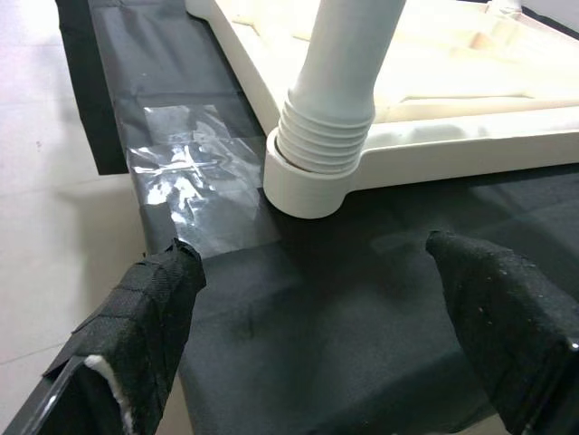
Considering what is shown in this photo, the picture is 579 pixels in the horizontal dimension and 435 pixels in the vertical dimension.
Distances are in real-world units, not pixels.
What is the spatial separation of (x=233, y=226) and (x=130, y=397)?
16.4cm

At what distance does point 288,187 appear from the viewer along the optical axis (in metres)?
0.218

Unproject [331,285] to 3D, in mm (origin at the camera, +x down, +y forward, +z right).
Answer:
(39, 211, 22)

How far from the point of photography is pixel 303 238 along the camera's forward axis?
230 millimetres

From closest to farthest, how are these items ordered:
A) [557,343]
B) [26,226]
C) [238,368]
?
1. [557,343]
2. [238,368]
3. [26,226]

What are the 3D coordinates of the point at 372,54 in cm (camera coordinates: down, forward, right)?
(-7.3, 16.5, 3.6)

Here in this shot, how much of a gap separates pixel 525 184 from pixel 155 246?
0.302 metres

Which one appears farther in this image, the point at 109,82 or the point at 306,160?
the point at 109,82

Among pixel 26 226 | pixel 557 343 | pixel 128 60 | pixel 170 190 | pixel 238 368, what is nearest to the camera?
pixel 557 343

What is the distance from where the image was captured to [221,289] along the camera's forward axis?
0.643 ft

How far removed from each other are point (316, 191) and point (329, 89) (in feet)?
0.200

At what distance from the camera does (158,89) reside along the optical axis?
312 millimetres

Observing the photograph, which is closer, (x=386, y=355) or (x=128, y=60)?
(x=386, y=355)

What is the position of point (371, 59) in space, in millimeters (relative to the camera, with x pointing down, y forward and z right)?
(-72, 167, 35)

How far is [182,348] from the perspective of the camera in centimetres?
9.1

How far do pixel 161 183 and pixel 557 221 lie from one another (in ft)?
0.984

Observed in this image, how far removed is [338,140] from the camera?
19.0 centimetres

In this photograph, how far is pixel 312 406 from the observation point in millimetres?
166

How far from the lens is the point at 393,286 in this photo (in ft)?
0.717

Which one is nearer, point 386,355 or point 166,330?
point 166,330

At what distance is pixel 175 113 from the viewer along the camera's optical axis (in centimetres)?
29.1

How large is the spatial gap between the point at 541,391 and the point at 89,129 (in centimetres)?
98.3

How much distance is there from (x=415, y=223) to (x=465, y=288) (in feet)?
0.583
